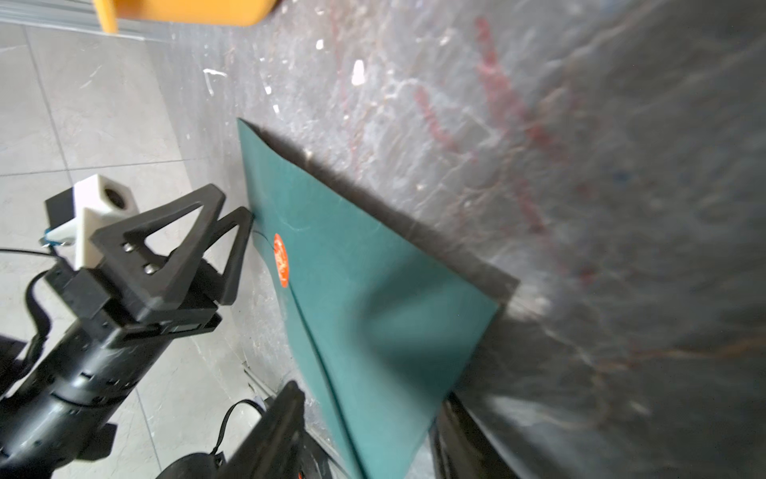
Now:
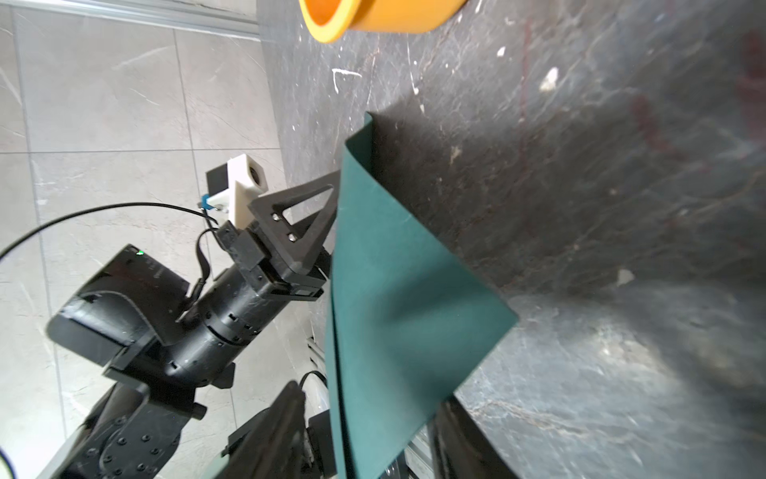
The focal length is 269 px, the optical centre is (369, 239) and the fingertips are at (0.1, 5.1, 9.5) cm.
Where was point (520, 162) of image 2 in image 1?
[353, 162]
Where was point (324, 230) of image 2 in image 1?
[193, 255]
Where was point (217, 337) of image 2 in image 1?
[68, 404]
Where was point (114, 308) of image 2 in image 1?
out of view
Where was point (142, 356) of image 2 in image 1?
out of view
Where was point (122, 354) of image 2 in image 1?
out of view
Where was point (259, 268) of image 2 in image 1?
[104, 313]
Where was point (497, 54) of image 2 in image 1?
[317, 47]
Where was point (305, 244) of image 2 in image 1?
[166, 275]
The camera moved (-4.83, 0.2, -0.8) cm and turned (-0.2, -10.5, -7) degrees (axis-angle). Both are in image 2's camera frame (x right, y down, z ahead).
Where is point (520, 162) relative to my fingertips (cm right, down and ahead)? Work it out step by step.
In image 1: (353, 162)
Lens distortion: small
Corrected for the turn = (353, 162) rotated by (0.2, 10.5, 7) degrees = (412, 162)
Disparity in x = 412 − 520 = -108 px
Pixels from centre = 412 − 369 = 43 px
Depth = (focal length × move right − pixels from centre × move ahead) / disparity = (269 × (-4.83) − 43 × (-0.8)) / (-108) = (-1299.27 − (-34.4)) / (-108) = -1264.87 / (-108) = 11.7 cm
Right of the camera ≈ 6.6 cm
Down from the camera ≈ -3.2 cm
Offset = (right, down, depth) − fingertips = (6.6, -3.2, 11.7) − (0.1, 5.1, 9.5) = (6.5, -8.3, 2.2) cm
Would closing now pinch that exact spot? no
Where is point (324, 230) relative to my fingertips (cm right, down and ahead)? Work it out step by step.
In image 1: (193, 255)
Lens distortion: small
Corrected for the turn = (193, 255) rotated by (0.2, 10.5, 7) degrees = (256, 236)
Disparity in x = 256 − 324 = -68 px
Pixels from centre = 256 − 369 = -113 px
Depth = (focal length × move right − pixels from centre × move ahead) / disparity = (269 × (-4.83) − (-113) × (-0.8)) / (-68) = (-1299.27 − 90.4) / (-68) = -1389.67 / (-68) = 20.4 cm
Right of the camera = (x − centre x) × depth / focal length = (324 − 369) × 20.4 / 269 = -3.4 cm
Down from the camera = (y − centre y) × depth / focal length = (230 − 239) × 20.4 / 269 = -0.7 cm
Offset = (right, down, depth) − fingertips = (-3.4, -0.7, 20.4) − (0.1, 5.1, 9.5) = (-3.5, -5.8, 10.9) cm
Would closing now pinch that exact spot? no
